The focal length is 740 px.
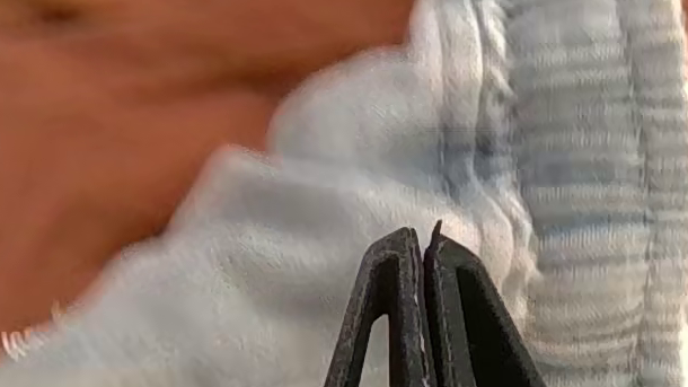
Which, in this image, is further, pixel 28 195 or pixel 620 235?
pixel 28 195

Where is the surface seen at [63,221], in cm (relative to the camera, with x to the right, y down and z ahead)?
(-7.8, 0.8, 20.4)

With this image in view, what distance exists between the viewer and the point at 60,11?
219 mm

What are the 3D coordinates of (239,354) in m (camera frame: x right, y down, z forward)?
(-0.022, 0.035, 0.155)

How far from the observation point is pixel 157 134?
0.22m

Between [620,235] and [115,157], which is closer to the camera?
[620,235]

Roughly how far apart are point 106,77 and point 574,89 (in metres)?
0.14

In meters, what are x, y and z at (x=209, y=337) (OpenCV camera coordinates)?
(-0.029, 0.031, 0.155)

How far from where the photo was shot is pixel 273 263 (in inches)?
6.26

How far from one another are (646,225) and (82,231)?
0.15 m

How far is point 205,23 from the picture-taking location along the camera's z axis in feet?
0.75

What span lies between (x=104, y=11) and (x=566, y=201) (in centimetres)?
14.8

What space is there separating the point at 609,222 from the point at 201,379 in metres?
0.09

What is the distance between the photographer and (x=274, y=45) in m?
0.23

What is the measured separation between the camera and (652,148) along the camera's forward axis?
138 millimetres

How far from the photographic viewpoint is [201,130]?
0.22 metres

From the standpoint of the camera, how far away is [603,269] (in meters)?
0.14

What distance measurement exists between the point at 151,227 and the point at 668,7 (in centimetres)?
14.2

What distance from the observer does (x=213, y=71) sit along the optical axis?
0.742 ft
